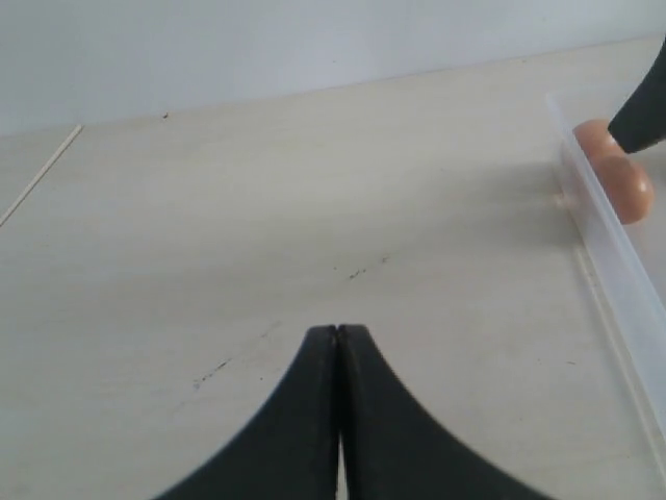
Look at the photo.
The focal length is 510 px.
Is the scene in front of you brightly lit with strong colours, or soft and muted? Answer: The light is soft and the colours look muted.
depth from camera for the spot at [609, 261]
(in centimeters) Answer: around 32 cm
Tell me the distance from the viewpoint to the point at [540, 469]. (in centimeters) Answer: around 25 cm
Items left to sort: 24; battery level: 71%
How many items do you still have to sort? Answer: 24 items
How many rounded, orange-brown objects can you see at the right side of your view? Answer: I can see two of them.
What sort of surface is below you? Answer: It is a pale, flat surface with a few dark scuff marks on it.
